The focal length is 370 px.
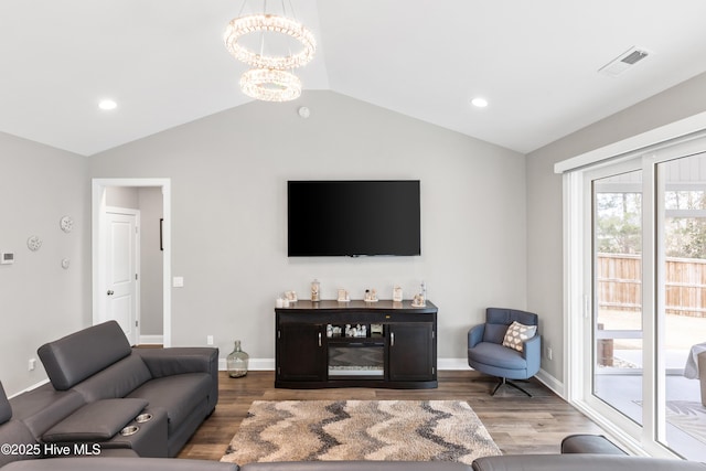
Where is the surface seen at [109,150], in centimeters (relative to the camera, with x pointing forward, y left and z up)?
(450, 294, 103)

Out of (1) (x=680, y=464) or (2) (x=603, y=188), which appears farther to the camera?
(2) (x=603, y=188)

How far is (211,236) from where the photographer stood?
449cm

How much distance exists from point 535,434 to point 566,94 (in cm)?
276

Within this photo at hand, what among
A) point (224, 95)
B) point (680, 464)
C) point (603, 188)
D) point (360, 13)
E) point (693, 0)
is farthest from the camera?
point (224, 95)

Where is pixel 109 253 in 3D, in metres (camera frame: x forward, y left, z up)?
(4.92, 3.22, -0.23)

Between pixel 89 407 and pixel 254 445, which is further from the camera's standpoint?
pixel 254 445

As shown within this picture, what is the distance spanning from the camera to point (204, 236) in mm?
4488

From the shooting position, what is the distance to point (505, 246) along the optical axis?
4520 mm

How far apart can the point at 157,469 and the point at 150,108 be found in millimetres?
3666

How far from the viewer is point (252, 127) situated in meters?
4.52

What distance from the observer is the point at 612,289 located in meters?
3.26

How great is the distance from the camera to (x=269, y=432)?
3.01m

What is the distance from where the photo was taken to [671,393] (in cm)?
262

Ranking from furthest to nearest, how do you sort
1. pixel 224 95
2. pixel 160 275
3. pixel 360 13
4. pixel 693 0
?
pixel 160 275 → pixel 224 95 → pixel 360 13 → pixel 693 0

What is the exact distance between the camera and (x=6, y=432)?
1.84 meters

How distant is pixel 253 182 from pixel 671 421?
14.4ft

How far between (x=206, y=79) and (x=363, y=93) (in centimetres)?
167

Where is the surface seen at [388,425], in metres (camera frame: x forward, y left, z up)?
(3.15, -0.30, -1.60)

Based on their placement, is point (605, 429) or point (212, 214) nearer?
point (605, 429)

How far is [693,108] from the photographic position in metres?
2.25

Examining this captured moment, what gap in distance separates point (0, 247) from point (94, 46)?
6.87ft

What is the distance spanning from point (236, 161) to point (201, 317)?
193 cm
